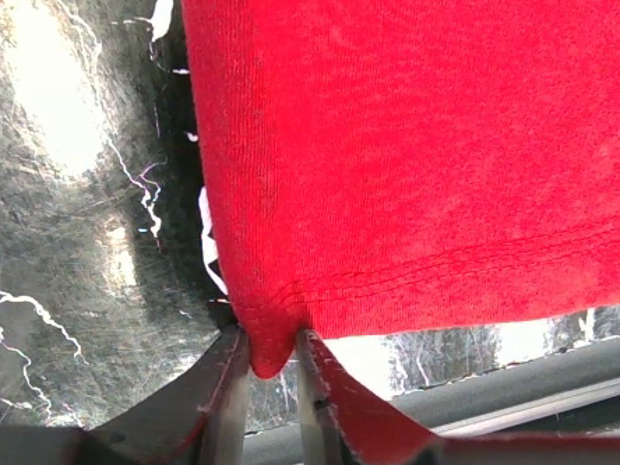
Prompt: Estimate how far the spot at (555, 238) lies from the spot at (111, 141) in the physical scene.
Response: 114 mm

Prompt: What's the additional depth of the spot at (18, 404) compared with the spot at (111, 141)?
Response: 26 mm

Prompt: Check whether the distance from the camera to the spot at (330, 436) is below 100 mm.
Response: yep

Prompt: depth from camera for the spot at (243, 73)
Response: 114 mm

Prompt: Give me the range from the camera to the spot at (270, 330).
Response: 141 mm

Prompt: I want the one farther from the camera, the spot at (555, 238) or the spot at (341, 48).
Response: the spot at (555, 238)

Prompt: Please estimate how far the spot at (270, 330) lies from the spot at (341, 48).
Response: 71 mm

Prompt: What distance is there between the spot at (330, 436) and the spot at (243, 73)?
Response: 74 mm

